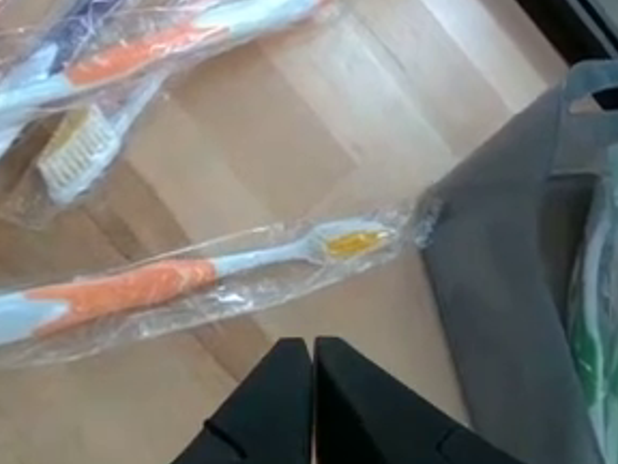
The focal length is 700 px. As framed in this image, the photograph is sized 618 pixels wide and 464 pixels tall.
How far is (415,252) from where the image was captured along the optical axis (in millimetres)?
269

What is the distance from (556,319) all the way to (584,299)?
66mm

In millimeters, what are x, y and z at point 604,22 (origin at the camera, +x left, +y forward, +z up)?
(-138, 341, 98)

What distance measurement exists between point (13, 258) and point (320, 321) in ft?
0.333

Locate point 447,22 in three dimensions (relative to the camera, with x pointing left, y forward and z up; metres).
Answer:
(-0.061, 0.318, 0.093)

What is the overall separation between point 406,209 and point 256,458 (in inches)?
8.37

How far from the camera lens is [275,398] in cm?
8.2

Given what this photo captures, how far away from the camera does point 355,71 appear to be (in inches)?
11.17

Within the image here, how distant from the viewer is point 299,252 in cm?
23.7

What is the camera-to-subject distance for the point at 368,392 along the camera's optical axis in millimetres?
85

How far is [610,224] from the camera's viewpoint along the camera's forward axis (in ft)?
0.957

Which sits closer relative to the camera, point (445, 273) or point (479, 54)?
point (445, 273)

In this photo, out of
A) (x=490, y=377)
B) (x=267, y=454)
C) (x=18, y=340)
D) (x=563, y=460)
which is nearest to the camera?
(x=267, y=454)

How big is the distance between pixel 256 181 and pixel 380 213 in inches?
1.85

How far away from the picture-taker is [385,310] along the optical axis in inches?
10.01

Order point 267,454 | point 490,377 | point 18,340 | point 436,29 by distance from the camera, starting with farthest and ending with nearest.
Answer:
point 436,29, point 490,377, point 18,340, point 267,454

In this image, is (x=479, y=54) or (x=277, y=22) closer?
(x=277, y=22)

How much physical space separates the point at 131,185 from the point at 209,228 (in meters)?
0.029

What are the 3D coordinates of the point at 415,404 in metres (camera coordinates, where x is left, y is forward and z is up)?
(-0.012, 0.082, -0.020)

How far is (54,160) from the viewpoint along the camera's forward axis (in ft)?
0.663

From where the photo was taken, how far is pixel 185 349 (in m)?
0.214

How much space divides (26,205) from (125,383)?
6.0 cm
